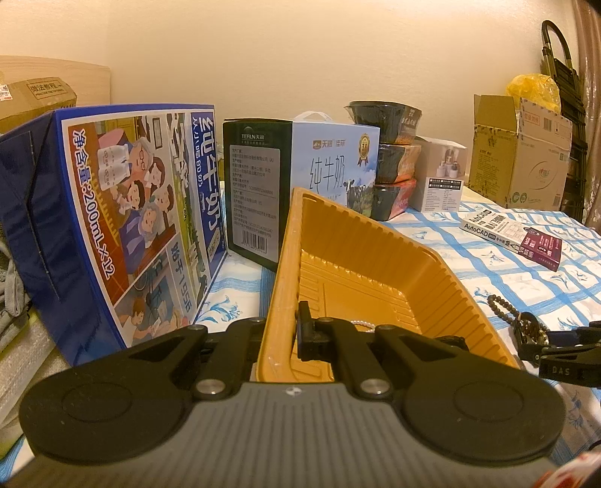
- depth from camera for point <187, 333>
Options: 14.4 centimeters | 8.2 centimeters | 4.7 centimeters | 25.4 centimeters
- 8.2 centimeters
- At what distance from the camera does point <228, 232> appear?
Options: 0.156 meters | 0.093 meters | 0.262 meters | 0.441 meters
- 0.441 meters
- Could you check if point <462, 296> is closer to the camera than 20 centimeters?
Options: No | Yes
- No
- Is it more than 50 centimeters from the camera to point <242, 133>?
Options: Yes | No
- No
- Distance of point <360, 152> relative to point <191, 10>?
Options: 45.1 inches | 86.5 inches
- 45.1 inches
